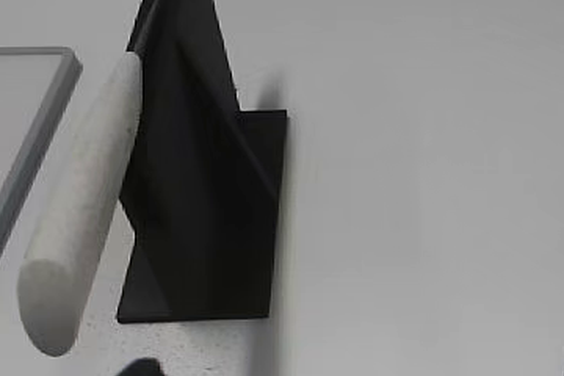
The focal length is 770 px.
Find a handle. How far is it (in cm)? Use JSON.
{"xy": [68, 240], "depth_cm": 23.8}
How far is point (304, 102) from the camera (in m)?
0.50
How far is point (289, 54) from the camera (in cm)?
53.1
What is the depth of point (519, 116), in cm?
47.8
